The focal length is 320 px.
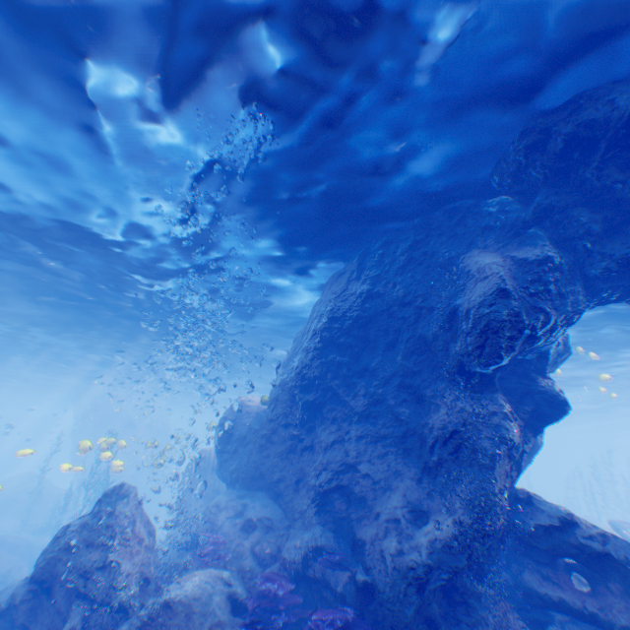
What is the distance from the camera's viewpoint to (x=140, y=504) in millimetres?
9148

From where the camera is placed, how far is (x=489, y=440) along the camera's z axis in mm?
7164

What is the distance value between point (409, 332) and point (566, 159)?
5.30 m

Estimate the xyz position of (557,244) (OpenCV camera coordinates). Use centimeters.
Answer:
(599, -174, 777)

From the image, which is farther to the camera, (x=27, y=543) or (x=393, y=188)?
(x=27, y=543)

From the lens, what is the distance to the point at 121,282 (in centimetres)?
1372

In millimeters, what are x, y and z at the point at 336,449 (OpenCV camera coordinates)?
(654, 4152, 9734)

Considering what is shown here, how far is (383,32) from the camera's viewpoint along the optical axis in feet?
17.9

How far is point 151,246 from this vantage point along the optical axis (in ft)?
37.1

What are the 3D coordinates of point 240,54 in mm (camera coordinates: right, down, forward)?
(-1372, -4808, 5816)

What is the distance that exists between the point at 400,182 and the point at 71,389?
4525cm

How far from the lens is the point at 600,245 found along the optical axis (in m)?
7.03

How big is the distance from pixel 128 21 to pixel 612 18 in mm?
8098

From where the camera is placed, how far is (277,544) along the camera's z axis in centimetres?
964

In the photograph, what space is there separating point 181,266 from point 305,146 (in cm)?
735

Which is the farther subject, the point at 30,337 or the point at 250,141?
the point at 30,337

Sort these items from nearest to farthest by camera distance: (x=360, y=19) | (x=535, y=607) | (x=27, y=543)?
1. (x=360, y=19)
2. (x=535, y=607)
3. (x=27, y=543)

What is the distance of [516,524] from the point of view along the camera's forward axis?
7160mm

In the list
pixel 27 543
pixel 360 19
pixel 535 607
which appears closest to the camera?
pixel 360 19

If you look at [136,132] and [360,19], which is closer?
[360,19]

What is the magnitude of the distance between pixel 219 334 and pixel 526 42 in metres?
17.6

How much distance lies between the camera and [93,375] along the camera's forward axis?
30.8 metres

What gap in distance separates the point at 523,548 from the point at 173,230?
42.8 ft
